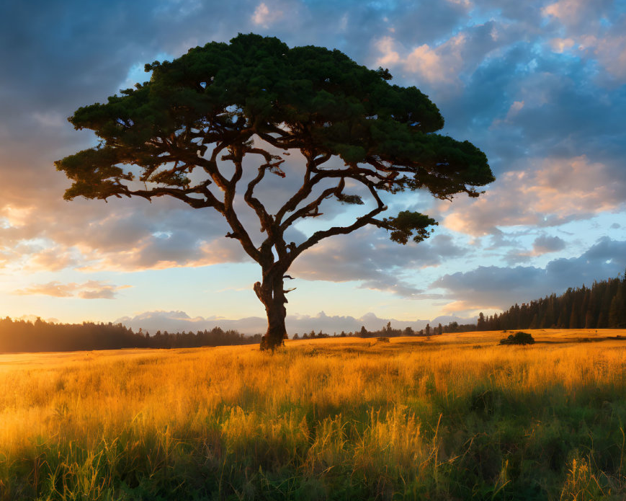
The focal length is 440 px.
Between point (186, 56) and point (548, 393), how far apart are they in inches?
726

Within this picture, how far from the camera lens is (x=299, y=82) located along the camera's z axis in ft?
60.2

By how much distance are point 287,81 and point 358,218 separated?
8.01 m

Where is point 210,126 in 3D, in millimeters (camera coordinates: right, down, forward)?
(-4805, -5797, 20820)

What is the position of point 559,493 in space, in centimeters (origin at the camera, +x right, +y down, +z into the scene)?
(242, 239, 434)

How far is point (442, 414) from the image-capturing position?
6696mm

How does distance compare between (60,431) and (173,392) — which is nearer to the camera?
(60,431)

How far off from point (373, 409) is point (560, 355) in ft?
36.8

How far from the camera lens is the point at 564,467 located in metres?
4.65

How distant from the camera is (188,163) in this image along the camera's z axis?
888 inches

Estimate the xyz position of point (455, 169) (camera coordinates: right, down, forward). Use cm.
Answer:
(633, -358, 1999)

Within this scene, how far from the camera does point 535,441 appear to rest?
5.44m

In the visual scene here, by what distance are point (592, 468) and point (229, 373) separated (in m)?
9.68

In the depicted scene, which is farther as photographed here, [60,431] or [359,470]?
[60,431]

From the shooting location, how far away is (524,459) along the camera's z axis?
5.10 metres

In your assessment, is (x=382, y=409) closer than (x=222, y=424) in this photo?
No

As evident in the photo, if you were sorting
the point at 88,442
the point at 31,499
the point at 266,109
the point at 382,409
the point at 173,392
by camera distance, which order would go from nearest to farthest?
1. the point at 31,499
2. the point at 88,442
3. the point at 382,409
4. the point at 173,392
5. the point at 266,109

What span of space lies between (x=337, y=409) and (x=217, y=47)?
18304mm

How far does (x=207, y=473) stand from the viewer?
179 inches

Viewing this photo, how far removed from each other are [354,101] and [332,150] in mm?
2336

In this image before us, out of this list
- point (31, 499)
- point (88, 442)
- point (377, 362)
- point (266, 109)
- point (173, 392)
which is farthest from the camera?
point (266, 109)

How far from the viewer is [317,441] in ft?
16.4

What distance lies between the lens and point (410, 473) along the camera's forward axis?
437 centimetres
